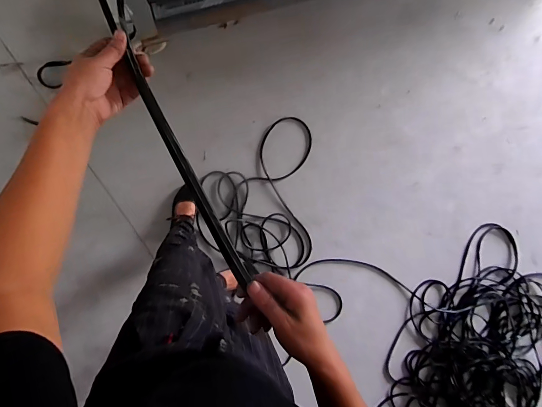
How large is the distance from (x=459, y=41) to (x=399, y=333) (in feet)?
4.344

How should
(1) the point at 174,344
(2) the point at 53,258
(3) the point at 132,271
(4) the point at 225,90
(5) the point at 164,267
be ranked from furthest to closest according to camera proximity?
(3) the point at 132,271 > (4) the point at 225,90 > (5) the point at 164,267 > (1) the point at 174,344 > (2) the point at 53,258

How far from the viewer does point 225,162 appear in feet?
4.503

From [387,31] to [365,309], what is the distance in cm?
120.4

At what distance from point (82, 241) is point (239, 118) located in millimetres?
787

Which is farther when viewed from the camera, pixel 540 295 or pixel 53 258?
pixel 540 295

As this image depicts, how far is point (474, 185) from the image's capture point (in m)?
1.585

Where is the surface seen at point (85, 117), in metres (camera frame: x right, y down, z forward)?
(-0.226, -0.104, 0.405)

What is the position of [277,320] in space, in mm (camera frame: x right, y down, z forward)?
(6, 131, 384)

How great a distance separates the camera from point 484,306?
1.596m

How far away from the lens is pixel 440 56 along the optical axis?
5.089ft

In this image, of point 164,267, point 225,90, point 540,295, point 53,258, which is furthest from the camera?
point 540,295

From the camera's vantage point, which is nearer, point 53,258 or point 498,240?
point 53,258

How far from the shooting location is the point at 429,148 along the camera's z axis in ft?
5.106

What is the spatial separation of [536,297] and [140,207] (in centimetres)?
181.0

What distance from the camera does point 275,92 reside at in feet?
4.577

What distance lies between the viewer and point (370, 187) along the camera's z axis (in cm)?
154.5

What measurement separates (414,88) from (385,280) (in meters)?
0.852

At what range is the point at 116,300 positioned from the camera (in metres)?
1.430

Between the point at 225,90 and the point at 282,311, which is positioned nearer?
the point at 282,311

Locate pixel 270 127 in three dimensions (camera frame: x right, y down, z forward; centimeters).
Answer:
(-0.5, -31.1, 140.2)

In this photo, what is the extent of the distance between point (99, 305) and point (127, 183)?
1.704 feet

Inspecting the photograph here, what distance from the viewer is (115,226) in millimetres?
1423
